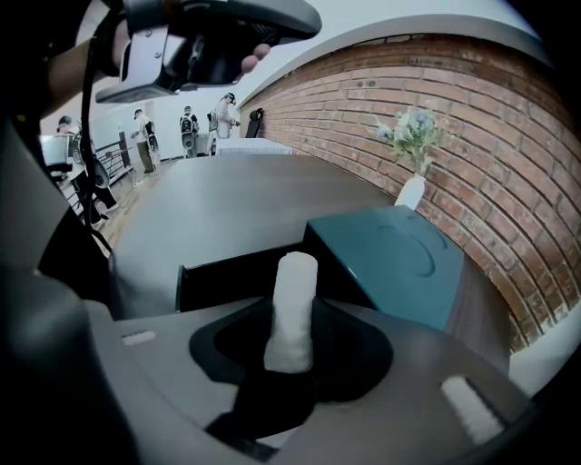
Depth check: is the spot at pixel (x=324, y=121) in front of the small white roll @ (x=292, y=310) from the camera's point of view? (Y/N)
N
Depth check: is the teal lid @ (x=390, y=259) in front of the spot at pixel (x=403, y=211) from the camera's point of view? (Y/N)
Y
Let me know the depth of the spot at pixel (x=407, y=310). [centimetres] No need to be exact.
around 7 centimetres
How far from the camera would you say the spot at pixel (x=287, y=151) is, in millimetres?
around 1054 millimetres
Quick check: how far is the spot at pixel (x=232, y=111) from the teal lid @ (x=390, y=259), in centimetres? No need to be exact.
around 431 centimetres
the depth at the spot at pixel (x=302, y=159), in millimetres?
around 710 millimetres
